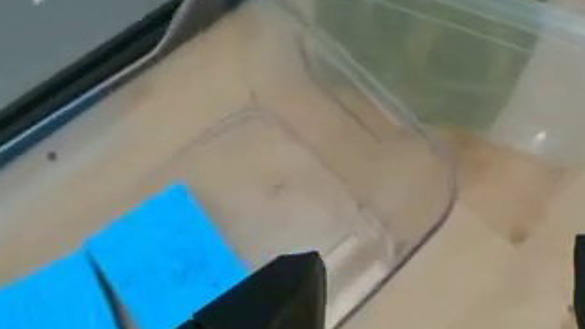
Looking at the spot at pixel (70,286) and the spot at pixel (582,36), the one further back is the spot at pixel (70,286).
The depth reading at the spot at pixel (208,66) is 41.2 centimetres.
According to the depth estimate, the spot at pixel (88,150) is 38.7 centimetres from the camera.
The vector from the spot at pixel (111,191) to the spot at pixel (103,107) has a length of 5.8 centimetres.
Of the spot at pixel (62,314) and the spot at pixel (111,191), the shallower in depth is the spot at pixel (62,314).
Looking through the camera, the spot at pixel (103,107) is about 39.9 centimetres away.
